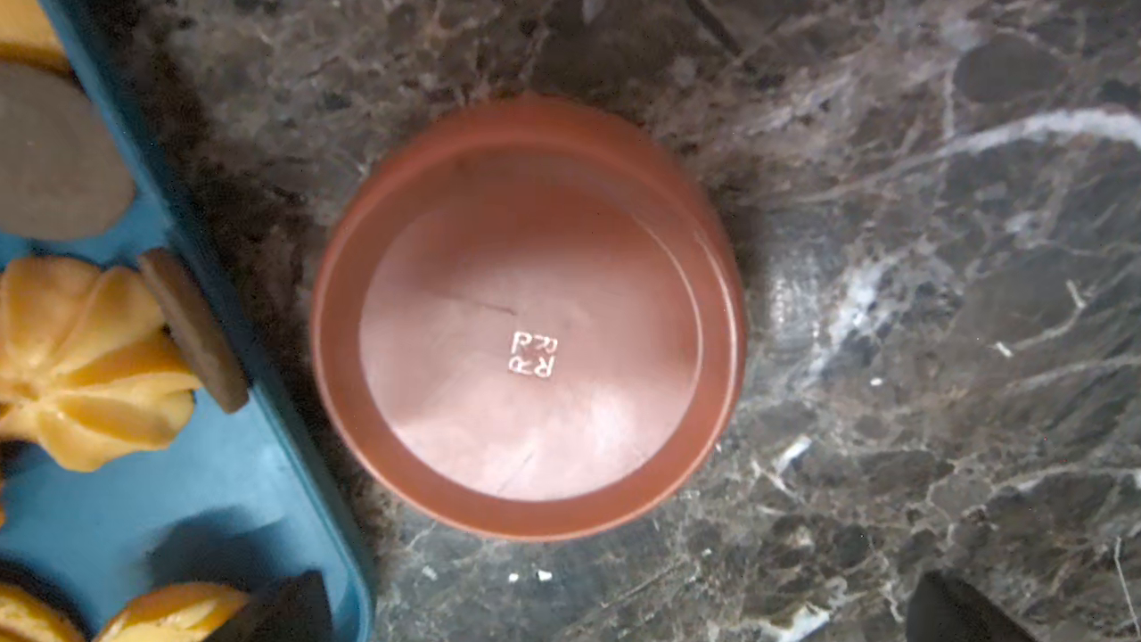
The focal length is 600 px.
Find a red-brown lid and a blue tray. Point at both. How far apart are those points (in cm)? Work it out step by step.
Red-brown lid: at (529, 319), depth ≈ 10.7 cm
Blue tray: at (220, 509), depth ≈ 13.7 cm
Difference in the image plane ≈ 8.6 cm
Depth difference = 13.7 − 10.7 = 3.0 cm
Straight-line distance = √(difference in the image plane² + depth difference²) = √(8.6² + 3.0²) = 9.1 cm
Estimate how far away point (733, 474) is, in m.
0.145
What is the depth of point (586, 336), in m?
0.108
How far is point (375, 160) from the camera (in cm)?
11.5
